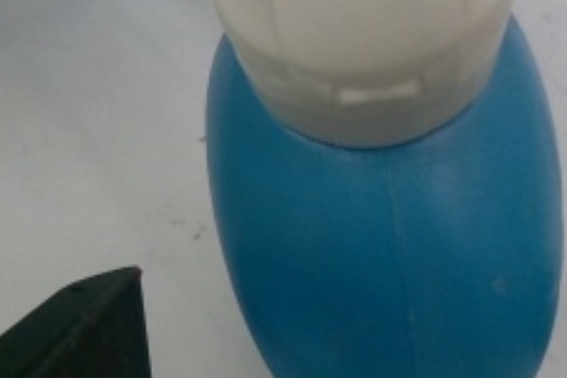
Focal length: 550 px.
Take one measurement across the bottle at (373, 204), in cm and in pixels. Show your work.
Actual span ≈ 4.9 cm
Opposite edges: (212, 204), (560, 204)
Span in the image = 560 - 212 = 348 px
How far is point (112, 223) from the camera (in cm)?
26.4
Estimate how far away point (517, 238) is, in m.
0.070
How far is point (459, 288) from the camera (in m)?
0.068
